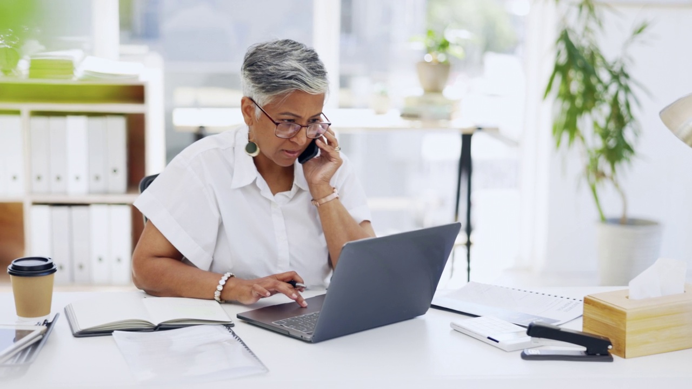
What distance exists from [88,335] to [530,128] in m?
3.29

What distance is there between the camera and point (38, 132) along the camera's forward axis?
10.5 feet

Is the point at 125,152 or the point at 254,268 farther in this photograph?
the point at 125,152

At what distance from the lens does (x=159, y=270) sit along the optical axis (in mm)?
1631

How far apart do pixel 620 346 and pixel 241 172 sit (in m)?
0.98

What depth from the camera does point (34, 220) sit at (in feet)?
10.7

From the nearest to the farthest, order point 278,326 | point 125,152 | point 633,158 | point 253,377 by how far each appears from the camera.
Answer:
point 253,377
point 278,326
point 125,152
point 633,158

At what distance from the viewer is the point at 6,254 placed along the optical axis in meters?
3.49

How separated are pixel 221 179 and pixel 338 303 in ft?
2.06

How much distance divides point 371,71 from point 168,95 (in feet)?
3.94

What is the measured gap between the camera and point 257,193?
5.93 feet

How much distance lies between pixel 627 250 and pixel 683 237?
792 mm

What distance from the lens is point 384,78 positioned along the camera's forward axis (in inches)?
164

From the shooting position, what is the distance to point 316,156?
6.13ft

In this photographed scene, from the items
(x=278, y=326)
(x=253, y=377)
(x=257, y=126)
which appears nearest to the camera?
(x=253, y=377)

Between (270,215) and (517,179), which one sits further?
(517,179)

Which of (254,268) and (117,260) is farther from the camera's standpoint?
(117,260)

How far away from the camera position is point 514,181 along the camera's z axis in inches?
173

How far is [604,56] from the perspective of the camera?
3738 mm

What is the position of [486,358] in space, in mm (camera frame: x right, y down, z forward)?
(259, 302, 1273)

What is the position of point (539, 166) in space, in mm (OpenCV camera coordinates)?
(1135, -167, 4066)

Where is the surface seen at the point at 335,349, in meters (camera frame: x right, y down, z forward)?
(-0.02, 0.29, 1.29)

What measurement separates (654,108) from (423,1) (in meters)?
1.45
